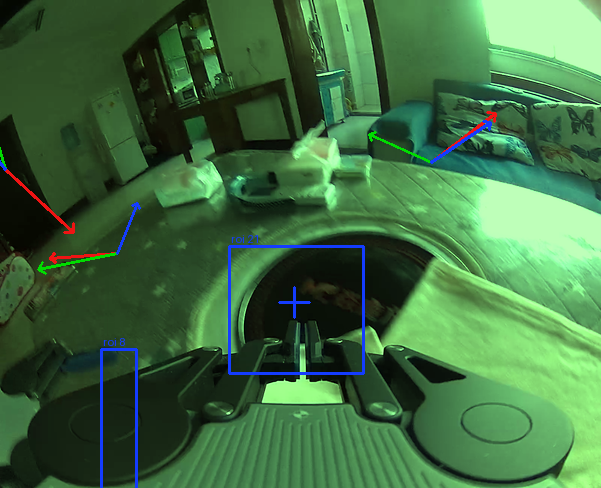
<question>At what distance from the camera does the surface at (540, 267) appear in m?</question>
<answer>0.237</answer>
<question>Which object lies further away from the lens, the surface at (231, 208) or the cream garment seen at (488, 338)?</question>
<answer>surface at (231, 208)</answer>
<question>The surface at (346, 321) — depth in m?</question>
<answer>0.255</answer>
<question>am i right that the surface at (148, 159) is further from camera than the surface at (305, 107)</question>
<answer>yes</answer>
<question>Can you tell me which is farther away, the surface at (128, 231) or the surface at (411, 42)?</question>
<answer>surface at (411, 42)</answer>
